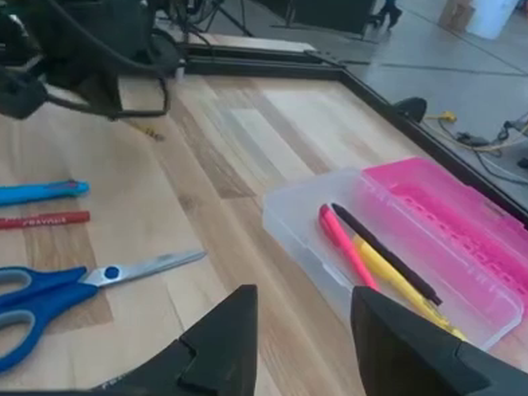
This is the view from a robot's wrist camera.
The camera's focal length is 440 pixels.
Prompt: If the yellow pen @ (x=378, y=265) were pushed sideways toward the image's middle, would it go right or left?
Response: Left

Prompt: From the camera's view, does putting your hand on the left side of the pink pen @ (x=333, y=231) and pushing move the pink pen @ (x=333, y=231) toward the red crayon @ (x=62, y=218)?
Response: No

Prompt: If the pink pen @ (x=333, y=231) rolls and bumps the red crayon @ (x=62, y=218), does the red crayon @ (x=62, y=218) get pushed left or right as the camera sees it?
Response: Left

Prompt: If the image gets a direction arrow showing which way the gripper must move to reach the yellow pen @ (x=378, y=265), does it point right or left?
Response: Right

